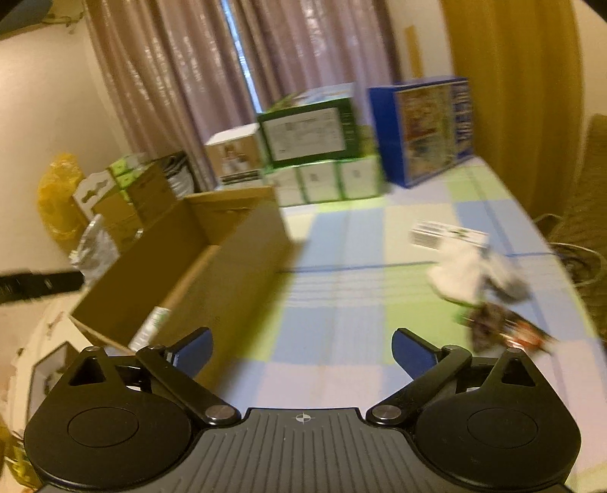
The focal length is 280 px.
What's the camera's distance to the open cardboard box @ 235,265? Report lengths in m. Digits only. 0.371
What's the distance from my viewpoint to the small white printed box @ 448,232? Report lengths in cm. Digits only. 41.8
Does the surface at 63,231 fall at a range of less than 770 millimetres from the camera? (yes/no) no
